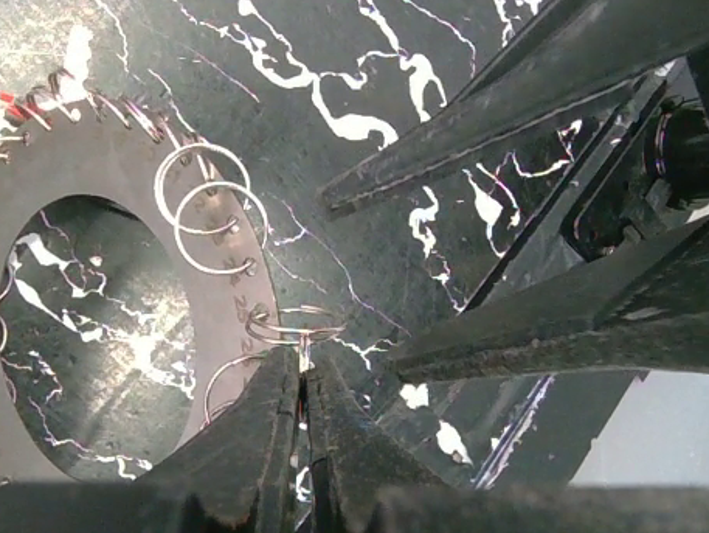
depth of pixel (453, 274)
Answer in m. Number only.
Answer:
0.341
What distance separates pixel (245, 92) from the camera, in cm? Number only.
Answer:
28.2
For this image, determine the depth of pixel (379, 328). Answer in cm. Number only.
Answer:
31.8
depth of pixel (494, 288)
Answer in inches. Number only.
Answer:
14.0
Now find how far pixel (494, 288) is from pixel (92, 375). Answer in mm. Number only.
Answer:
205
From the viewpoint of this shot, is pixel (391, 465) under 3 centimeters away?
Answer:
No.
